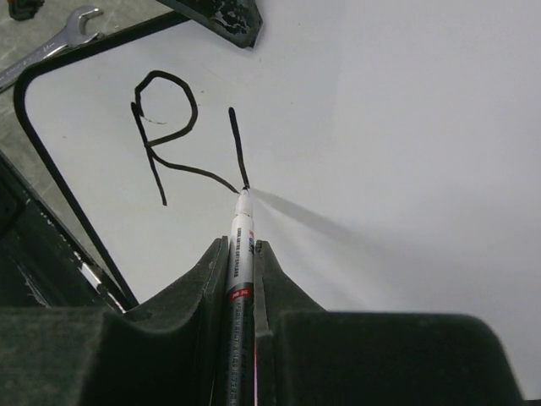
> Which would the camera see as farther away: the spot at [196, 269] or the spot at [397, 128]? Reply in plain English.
The spot at [397, 128], it's more distant.
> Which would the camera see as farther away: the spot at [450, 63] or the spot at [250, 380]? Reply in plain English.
The spot at [450, 63], it's more distant.
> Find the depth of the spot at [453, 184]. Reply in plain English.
Roughly 6.7 inches from the viewpoint.
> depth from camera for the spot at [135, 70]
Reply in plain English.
It's roughly 6.7 inches from the lens.
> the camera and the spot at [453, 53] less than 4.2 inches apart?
No
